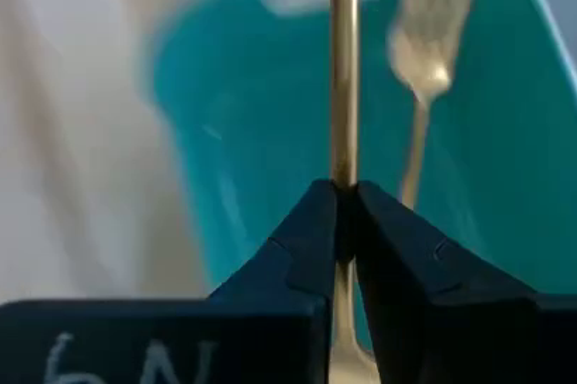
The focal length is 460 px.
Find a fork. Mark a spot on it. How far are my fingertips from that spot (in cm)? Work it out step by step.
Where the fingertips would meet: at (353, 205), depth ≈ 10.9 cm
Fork: at (435, 2), depth ≈ 18.0 cm
Forward = object depth - fingertip depth = 18.0 - 10.9 = 7.1 cm
Right of the fingertips ≈ 3.9 cm
Down from the fingertips ≈ -6.7 cm
Total distance = √(forward² + right² + down²) = √(7.1² + 3.9² + (-6.7)²) = 10.5 cm
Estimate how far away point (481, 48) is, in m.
0.195
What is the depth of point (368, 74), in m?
0.238
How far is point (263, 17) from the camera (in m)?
0.178
